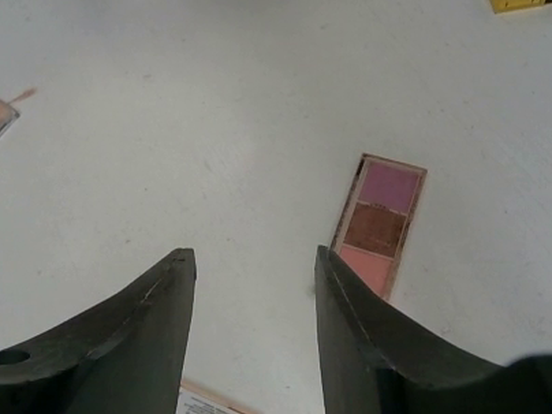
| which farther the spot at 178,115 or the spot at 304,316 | the spot at 178,115 |
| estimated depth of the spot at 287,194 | 14.9 inches |
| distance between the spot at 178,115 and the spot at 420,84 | 7.4 inches |
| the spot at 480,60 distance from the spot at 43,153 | 13.6 inches |
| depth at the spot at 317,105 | 16.0 inches |
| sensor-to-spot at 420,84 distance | 15.9 inches |
